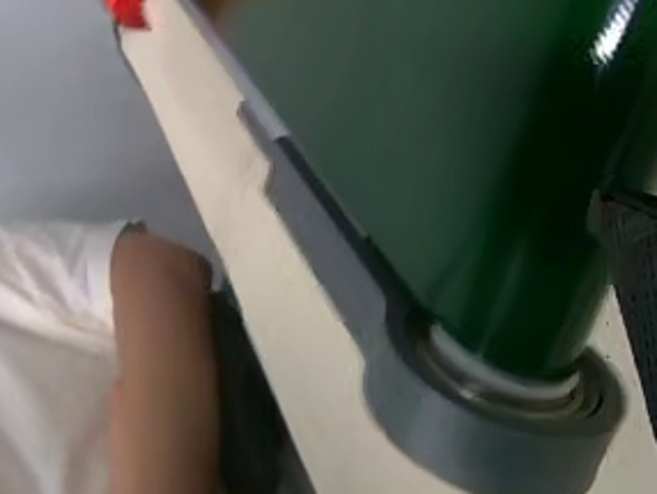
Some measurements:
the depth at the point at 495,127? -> 112 mm
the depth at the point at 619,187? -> 107 mm
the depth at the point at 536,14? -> 107 mm
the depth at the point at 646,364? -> 97 mm
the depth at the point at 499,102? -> 111 mm
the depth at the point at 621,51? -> 101 mm
